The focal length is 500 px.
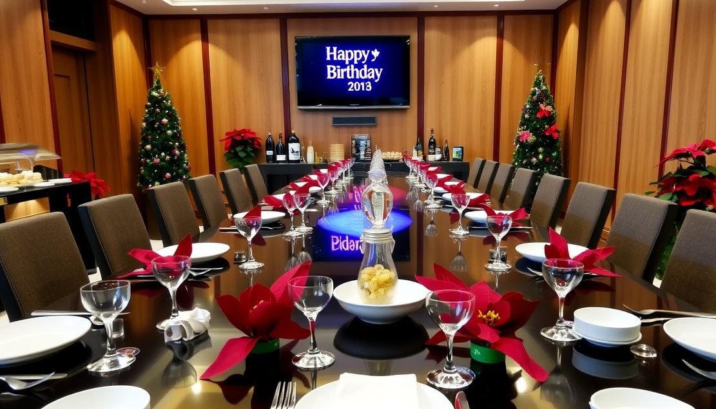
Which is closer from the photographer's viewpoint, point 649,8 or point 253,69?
point 649,8

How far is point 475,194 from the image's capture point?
2996 mm

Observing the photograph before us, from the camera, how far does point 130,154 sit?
593 cm

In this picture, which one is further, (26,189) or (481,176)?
(481,176)

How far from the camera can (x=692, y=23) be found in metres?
3.72

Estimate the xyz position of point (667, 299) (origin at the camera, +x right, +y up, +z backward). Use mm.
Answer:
(754, -232, -1189)

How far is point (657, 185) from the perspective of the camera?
3945mm

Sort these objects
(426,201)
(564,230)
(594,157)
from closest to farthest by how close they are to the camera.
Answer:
1. (564,230)
2. (426,201)
3. (594,157)

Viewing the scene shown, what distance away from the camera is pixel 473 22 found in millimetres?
6245

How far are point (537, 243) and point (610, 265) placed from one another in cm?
25

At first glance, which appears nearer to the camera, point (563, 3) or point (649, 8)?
point (649, 8)

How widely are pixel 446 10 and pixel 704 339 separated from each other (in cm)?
588

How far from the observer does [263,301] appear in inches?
39.6

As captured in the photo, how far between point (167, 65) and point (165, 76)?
0.48 feet

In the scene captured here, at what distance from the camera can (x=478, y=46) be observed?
6284 millimetres

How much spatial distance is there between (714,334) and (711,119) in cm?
330

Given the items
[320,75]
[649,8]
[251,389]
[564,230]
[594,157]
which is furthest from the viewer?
[320,75]

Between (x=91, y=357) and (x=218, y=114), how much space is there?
19.4ft

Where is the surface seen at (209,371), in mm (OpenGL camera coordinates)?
(-244, -274, -823)

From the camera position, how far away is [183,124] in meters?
6.52

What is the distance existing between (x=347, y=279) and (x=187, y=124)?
578 centimetres

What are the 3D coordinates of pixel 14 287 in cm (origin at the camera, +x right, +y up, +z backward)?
(-93, -22, -137)

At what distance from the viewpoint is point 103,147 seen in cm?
576
